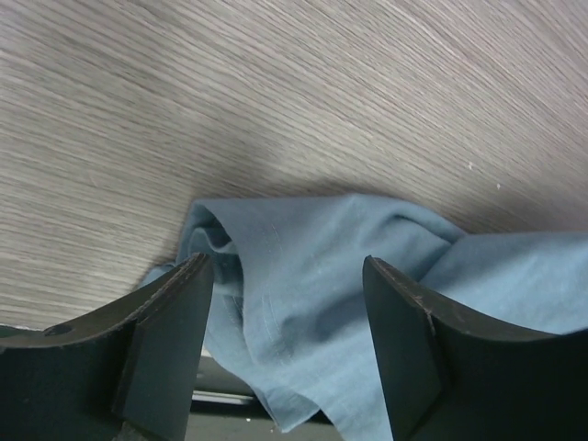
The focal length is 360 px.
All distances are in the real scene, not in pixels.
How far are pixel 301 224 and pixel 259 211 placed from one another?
0.078ft

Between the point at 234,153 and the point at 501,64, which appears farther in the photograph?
the point at 501,64

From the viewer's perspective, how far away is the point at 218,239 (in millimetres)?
182

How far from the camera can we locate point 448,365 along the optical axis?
71 mm

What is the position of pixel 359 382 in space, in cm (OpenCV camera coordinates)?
(4.7, 11.5, 25.9)

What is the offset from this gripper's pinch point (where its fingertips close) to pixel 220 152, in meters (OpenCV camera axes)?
(-0.034, -0.053, 0.031)

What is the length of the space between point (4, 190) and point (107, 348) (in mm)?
131

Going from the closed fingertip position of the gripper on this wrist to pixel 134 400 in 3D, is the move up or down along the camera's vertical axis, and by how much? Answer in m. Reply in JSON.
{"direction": "down", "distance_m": 0.020}

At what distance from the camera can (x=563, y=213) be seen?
0.962 ft

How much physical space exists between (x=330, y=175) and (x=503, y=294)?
0.120 meters

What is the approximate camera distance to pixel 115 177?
16.7cm

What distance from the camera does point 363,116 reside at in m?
0.202

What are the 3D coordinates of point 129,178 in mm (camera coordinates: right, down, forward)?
(-78, -21, 169)

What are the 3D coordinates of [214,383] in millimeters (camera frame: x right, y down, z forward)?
(-51, 103, 230)

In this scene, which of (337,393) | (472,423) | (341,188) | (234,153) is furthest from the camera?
(337,393)

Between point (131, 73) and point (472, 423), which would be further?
point (131, 73)

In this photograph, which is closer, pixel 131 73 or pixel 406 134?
pixel 131 73

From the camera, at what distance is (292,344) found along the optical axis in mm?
211

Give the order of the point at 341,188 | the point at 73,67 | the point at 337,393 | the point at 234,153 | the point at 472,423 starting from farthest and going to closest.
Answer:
the point at 337,393, the point at 341,188, the point at 234,153, the point at 73,67, the point at 472,423

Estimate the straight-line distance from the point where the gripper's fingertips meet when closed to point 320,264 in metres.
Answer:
0.059

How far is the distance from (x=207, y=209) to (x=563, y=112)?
0.261 metres

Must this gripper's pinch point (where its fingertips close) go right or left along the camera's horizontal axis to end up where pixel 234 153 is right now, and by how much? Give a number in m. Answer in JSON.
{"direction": "left", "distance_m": 0.027}

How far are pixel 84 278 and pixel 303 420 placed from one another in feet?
0.588

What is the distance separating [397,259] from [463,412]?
0.504ft

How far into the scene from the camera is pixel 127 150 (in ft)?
0.541

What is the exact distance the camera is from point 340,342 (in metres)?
0.211

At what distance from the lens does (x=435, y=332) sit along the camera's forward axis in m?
0.078
